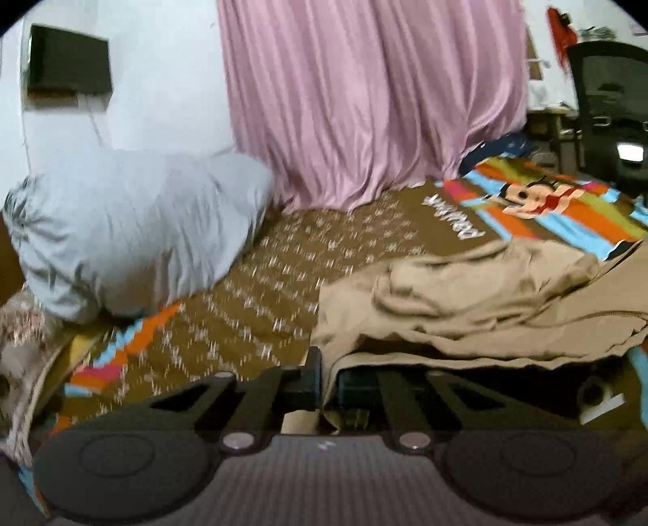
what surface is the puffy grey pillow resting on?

a bed with a patterned cover

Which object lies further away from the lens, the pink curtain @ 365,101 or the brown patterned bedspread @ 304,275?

The pink curtain.

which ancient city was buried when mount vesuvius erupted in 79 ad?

the roman city of pompeii was buried by the eruption.

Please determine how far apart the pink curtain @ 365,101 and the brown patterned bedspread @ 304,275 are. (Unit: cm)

91.1 cm.

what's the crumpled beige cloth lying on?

the beige cloth is lying on the bed, on top of the patterned bedspread.

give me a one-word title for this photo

bedroom

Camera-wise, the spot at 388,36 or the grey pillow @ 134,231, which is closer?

The grey pillow @ 134,231.

